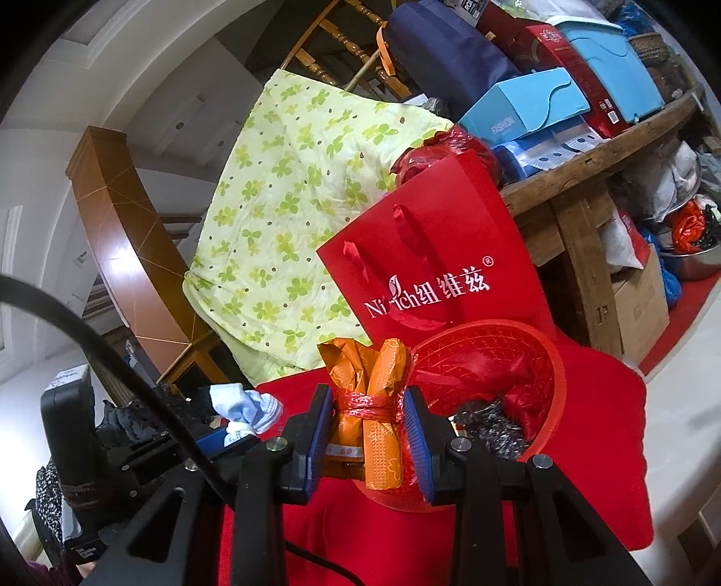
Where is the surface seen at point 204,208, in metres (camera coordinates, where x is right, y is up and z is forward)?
(-2.494, 1.686, 3.529)

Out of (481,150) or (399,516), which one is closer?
(399,516)

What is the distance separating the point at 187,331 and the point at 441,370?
130.9 cm

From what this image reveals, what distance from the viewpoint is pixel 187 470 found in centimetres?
6.3

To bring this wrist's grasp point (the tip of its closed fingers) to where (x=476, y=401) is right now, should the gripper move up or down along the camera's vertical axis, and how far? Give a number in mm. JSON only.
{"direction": "down", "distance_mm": 57}

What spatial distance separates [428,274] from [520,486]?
0.348 meters

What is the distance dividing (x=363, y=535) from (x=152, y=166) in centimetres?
333.5

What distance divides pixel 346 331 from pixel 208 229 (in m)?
0.933

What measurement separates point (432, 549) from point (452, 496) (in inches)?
10.82

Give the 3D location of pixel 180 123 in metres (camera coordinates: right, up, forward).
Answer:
(-1.925, 2.016, 1.844)

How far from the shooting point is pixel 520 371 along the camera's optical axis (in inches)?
10.56

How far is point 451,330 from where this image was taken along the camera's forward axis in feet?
1.160

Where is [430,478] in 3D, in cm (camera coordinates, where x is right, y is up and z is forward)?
(1.9, -4.7, 6.9)

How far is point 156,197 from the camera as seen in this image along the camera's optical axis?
2.328m

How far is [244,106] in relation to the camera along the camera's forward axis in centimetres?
234.0

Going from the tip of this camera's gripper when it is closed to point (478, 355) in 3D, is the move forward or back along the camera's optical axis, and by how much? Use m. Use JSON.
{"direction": "forward", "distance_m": 0.126}

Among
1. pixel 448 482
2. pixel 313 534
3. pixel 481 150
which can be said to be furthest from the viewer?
pixel 481 150

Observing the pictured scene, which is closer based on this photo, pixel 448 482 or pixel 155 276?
pixel 448 482

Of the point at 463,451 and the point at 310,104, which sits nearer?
the point at 463,451

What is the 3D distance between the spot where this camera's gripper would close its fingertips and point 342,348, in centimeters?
2.5

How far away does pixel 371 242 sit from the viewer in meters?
0.418

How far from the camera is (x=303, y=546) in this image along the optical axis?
0.314 meters

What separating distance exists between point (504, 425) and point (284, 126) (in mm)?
1308

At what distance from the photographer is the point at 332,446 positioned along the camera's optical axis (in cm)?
10.2

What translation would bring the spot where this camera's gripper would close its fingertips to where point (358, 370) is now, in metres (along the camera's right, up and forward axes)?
(-0.004, 0.013, -0.006)

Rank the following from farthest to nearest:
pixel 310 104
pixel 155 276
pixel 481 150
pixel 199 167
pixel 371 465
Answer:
pixel 199 167 > pixel 155 276 > pixel 310 104 > pixel 481 150 > pixel 371 465

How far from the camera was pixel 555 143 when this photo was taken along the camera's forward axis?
14.52 inches
